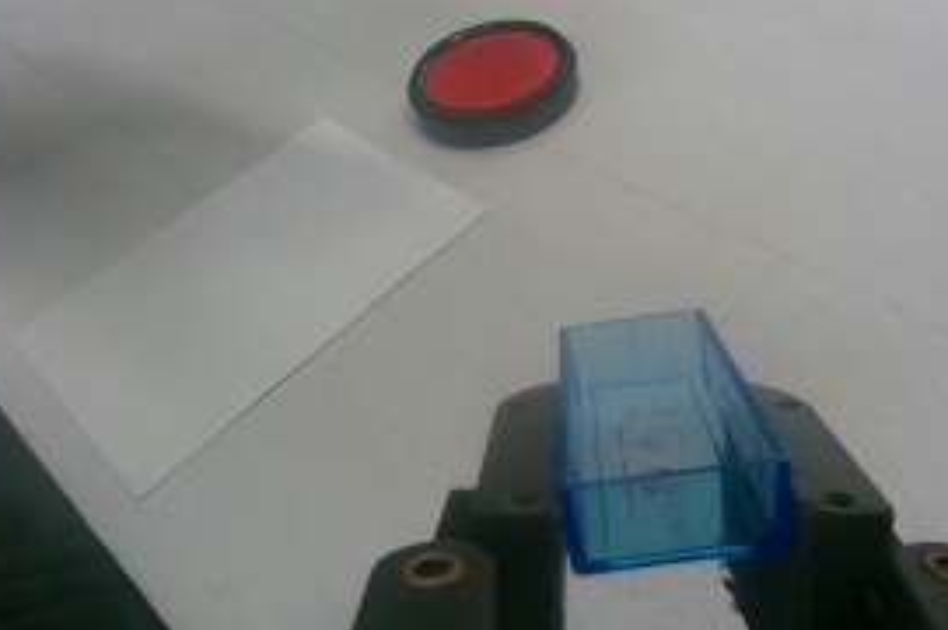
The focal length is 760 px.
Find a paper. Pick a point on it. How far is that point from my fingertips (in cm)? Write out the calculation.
Where the fingertips would meet: pixel (639, 449), depth ~ 11.2 cm
Paper: pixel (166, 344), depth ~ 25.9 cm
Forward = object depth - fingertip depth = 25.9 - 11.2 = 14.7 cm
Right of the fingertips ~ -15.0 cm
Down from the fingertips ~ -2.7 cm
Distance = sqrt(forward**2 + right**2 + down**2) = sqrt(14.7**2 + (-15.0)**2 + (-2.7)**2) = 21.2 cm
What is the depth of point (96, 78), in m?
0.371
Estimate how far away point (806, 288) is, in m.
0.232
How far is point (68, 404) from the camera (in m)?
0.251
